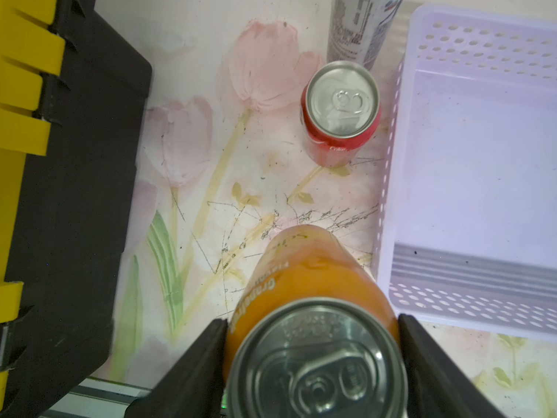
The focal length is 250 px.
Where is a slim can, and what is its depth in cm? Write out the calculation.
Position in the image: (314, 357)
Edge pixels: (230, 321), (396, 321)
Apparent span = 396 − 230 = 166 px
Real span ≈ 5.5 cm
Depth = focal length × real span / apparent span = 250 × 5.5 / 166 = 8.3 cm
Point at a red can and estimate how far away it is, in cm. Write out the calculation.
Position in the image: (342, 94)
Edge pixels: (301, 115), (379, 112)
Apparent span = √((379 − 301)² + (115 − 112)²) = 78 px
Real span ≈ 5.8 cm
Depth = focal length × real span / apparent span = 250 × 5.8 / 78 = 18.6 cm
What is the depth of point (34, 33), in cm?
15.8
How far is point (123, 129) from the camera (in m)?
0.26
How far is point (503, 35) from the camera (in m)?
0.23
